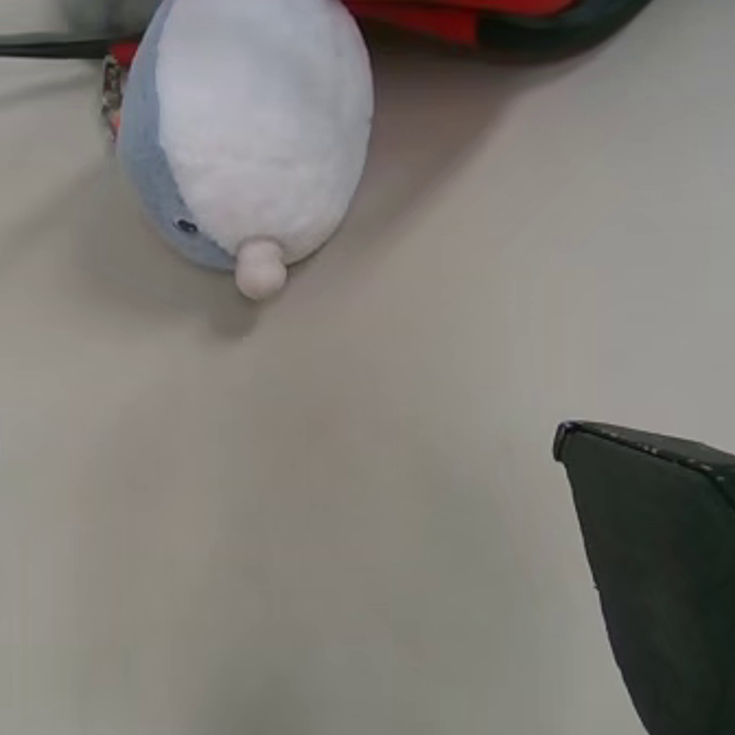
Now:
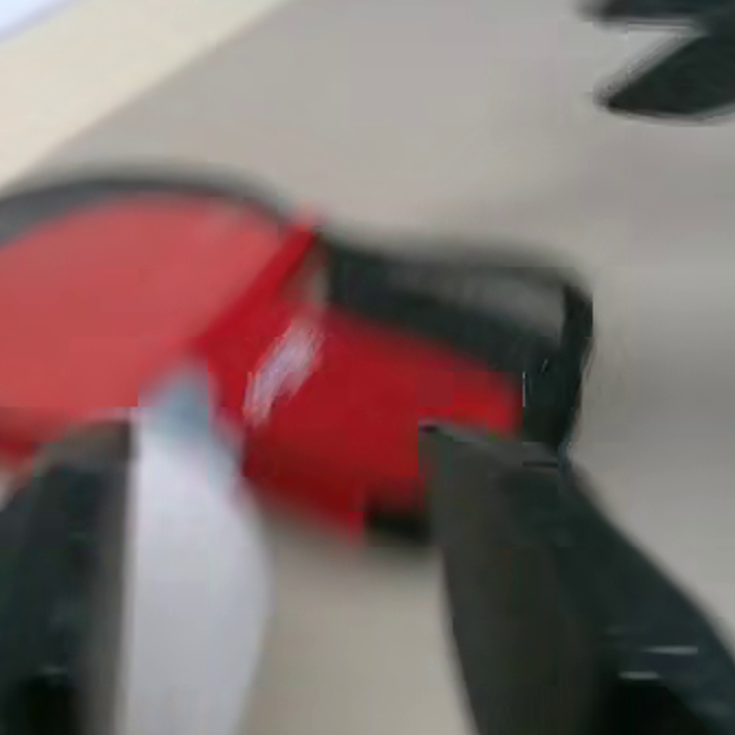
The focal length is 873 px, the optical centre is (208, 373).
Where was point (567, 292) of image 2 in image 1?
out of view
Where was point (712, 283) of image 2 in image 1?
out of view
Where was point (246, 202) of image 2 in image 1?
out of view
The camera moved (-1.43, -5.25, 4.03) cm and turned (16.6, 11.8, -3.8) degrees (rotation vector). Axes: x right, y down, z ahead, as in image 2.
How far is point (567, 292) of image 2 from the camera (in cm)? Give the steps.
In image 1: out of view, so can't triangulate
Estimated depth ≈ 30.5 cm
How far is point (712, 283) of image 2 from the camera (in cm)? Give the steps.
In image 1: out of view, so can't triangulate
Estimated depth ≈ 31.7 cm
